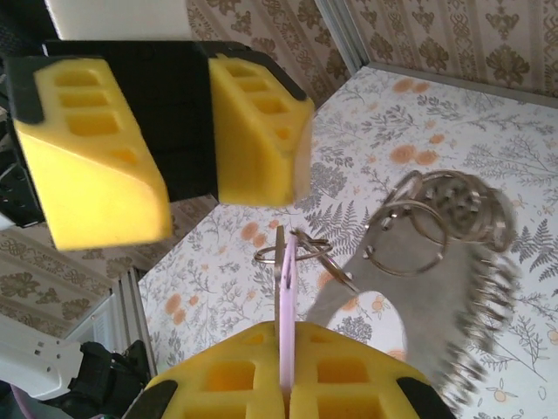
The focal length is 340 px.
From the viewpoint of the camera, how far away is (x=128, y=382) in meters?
0.53

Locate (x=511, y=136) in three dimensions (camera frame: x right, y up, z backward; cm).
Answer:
(31.8, 10.0, -46.7)

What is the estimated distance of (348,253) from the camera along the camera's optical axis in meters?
0.50

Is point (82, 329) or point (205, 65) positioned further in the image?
point (82, 329)

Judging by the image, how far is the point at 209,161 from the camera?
0.15m

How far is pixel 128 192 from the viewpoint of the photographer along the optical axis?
73mm

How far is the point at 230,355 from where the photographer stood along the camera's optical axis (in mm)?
73

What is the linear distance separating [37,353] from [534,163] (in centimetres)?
66.4

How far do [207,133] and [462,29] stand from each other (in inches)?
21.95

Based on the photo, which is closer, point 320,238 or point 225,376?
point 225,376

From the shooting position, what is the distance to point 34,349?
40.8cm

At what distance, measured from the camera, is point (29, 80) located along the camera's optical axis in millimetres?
91

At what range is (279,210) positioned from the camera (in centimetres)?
63.9

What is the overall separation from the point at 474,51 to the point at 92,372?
758 millimetres

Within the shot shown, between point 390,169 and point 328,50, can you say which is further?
point 328,50

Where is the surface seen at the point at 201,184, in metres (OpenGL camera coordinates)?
(-0.037, 0.011, -0.160)

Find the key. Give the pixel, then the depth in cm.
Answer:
(286, 279), 6.1 cm

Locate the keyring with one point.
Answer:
(445, 227)

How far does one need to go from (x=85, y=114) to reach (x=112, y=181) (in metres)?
0.02
